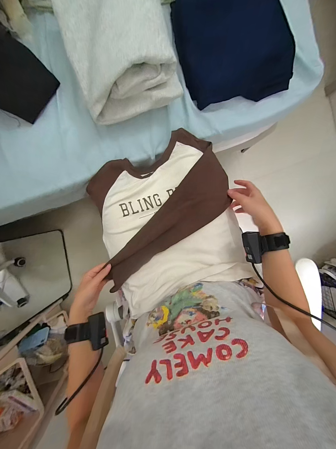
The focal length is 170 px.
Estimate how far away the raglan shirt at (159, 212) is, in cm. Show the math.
Opposite edges: (177, 129), (231, 281)
Physical span ~ 40.9 cm
Span in pixels = sqrt((231 - 177)**2 + (281 - 129)**2) = 161 px
Depth = focal length * physical span / span in pixels = 170 * 40.9 / 161 = 43.2 cm
